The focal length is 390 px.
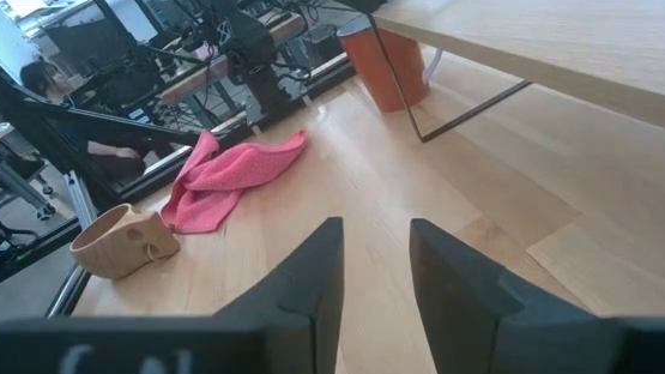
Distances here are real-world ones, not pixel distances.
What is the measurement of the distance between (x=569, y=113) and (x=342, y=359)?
0.975 ft

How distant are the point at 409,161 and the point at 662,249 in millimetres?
238

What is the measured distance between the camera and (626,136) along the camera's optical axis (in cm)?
29.7

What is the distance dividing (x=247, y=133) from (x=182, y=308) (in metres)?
0.408

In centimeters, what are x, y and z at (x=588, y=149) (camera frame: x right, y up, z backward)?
(20.7, 3.0, -30.5)

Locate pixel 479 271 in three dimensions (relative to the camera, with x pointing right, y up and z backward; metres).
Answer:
(0.028, -0.016, -0.072)

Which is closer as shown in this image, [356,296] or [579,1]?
[579,1]

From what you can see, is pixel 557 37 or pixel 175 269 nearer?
pixel 557 37

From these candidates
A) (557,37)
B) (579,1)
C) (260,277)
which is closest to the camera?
(557,37)

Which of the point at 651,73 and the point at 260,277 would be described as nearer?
the point at 651,73

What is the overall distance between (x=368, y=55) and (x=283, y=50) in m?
0.307

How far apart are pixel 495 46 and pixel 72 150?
748 mm

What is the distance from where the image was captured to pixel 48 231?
32.41 inches

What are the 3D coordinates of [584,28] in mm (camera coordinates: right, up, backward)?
(106, 67, -157)

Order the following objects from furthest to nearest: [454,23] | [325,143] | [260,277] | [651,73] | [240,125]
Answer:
[240,125], [325,143], [260,277], [454,23], [651,73]

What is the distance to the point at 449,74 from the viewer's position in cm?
54.9

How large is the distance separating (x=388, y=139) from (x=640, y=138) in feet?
0.836

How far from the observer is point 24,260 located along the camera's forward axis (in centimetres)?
77.8

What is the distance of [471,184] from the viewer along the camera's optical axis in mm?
341

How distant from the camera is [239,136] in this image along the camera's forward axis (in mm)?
743

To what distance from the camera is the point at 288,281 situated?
0.226 feet

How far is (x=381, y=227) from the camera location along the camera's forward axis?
0.354m

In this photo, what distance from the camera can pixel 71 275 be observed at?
609 millimetres
